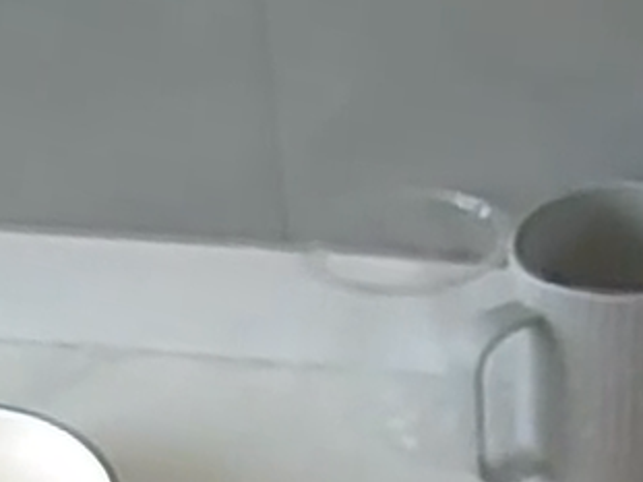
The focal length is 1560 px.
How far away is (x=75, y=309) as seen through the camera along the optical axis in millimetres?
736

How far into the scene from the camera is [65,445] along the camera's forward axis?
618 millimetres

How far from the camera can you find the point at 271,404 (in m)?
0.690

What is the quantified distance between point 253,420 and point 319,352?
0.053 m

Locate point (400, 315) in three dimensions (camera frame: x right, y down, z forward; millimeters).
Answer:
(30, 29, 599)

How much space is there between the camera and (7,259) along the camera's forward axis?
2.402 feet

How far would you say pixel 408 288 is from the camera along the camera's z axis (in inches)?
23.54

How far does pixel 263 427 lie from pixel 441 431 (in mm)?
77

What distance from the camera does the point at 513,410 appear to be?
62.5 centimetres

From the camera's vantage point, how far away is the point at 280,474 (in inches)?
25.37

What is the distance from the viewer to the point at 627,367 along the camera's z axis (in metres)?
0.569

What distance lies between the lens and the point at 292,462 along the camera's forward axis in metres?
0.650

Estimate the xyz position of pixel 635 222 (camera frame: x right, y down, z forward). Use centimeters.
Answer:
(11.9, -0.7, 59.9)

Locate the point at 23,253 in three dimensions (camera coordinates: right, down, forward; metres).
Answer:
(-0.141, 0.006, 0.732)
